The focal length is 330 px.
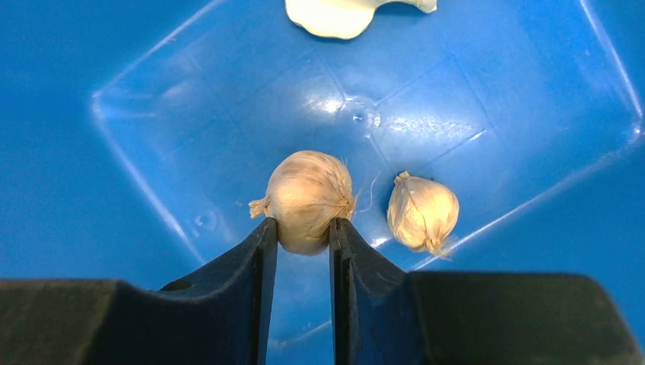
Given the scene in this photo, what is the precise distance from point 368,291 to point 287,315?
0.696 feet

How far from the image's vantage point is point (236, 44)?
0.735 ft

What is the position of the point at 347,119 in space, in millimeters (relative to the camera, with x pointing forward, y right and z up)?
(230, 17, 46)

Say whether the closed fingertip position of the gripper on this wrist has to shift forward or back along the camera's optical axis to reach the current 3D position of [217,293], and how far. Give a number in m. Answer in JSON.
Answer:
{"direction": "back", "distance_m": 0.087}

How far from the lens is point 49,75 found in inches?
7.82

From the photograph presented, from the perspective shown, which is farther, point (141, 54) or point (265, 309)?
point (141, 54)

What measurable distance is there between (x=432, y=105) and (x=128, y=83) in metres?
0.214

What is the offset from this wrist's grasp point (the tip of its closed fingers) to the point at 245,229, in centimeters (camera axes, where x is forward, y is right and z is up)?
(9.8, -5.0, -1.5)

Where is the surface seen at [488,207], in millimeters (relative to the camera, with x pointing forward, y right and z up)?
(236, 119, -16)

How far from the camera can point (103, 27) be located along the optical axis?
191mm

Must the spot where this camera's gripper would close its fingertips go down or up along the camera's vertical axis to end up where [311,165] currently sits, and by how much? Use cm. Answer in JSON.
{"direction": "up", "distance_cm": 2.6}

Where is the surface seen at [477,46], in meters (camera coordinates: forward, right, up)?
(0.217, 0.103, 0.093)

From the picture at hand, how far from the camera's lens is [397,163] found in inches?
9.18

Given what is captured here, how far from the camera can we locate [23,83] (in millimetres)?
190

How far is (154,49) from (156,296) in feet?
0.770

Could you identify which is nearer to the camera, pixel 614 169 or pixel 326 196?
pixel 326 196

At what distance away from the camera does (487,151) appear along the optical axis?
0.751 ft

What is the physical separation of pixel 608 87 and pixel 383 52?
152 millimetres

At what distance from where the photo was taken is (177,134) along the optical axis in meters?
0.237

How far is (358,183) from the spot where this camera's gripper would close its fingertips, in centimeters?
9.6

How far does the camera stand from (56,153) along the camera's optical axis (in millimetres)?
202

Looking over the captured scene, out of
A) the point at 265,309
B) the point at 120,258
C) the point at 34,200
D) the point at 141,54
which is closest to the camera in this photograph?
the point at 265,309

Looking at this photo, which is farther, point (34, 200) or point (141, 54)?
point (141, 54)

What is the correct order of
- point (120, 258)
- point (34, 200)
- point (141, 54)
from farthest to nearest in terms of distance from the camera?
point (141, 54)
point (120, 258)
point (34, 200)

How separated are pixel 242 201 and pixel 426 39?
170 mm

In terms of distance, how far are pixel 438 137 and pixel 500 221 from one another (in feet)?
0.252

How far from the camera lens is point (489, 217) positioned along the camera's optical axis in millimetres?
237
